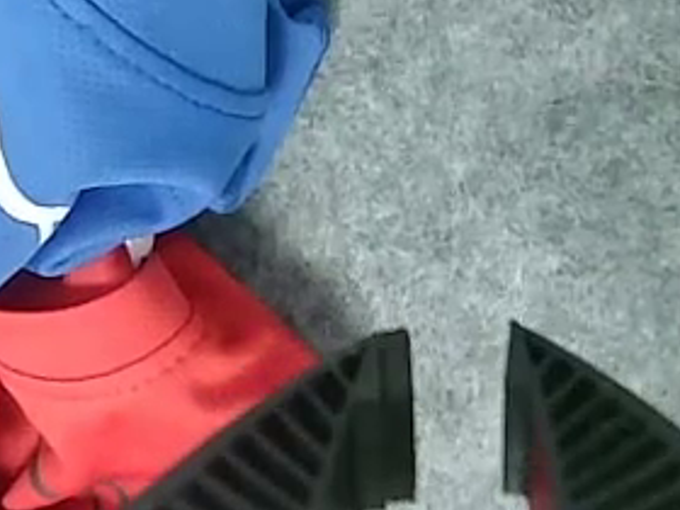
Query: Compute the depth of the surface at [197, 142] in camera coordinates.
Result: 189mm
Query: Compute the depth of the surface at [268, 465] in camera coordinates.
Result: 108mm
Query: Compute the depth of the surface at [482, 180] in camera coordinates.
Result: 238mm
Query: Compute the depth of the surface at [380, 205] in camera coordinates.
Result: 243mm
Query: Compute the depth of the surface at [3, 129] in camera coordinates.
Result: 186mm
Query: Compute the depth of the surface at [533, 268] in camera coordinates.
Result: 241mm
